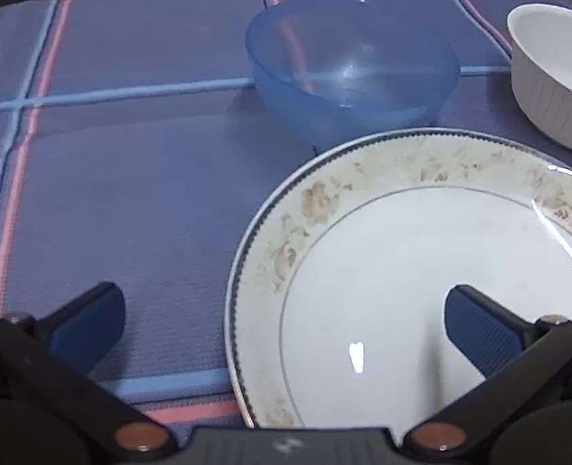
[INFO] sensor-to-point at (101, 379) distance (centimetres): 15.8
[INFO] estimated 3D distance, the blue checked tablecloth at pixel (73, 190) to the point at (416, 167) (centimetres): 14.7
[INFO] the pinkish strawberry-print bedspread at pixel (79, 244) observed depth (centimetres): no pinkish strawberry-print bedspread in view
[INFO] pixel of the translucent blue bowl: (352, 67)
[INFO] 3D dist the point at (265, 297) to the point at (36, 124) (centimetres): 15.4
